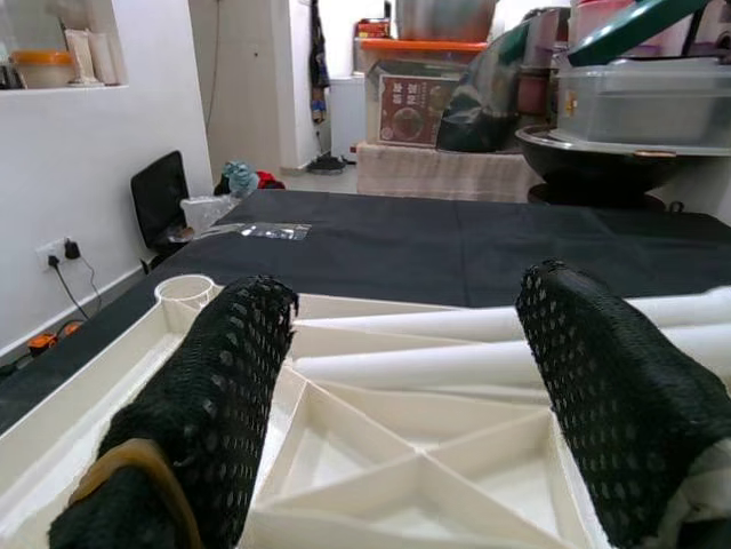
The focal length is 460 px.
> depth from camera for the ribs at x=423, y=459
A: 25.3 centimetres
B: 12.7 centimetres
A
> what is distance of the spot at pixel x=479, y=142 to the camera
A: 127.6 centimetres
B: 67.5 centimetres
A
> How much distance separates the camera from the spot at pixel x=194, y=359?
A: 3.8 centimetres
B: 1.2 centimetres
C: 2.2 centimetres
D: 6.7 centimetres
D
> Find the distance between the spot at pixel x=416, y=461 and the camera.
A: 37.4 centimetres
B: 17.2 centimetres
C: 25.4 centimetres
C
> What depth would a depth sensor at the camera report for the spot at pixel x=415, y=189?
A: 19.4 centimetres
B: 37.1 centimetres
C: 135.2 centimetres
D: 70.8 centimetres
C
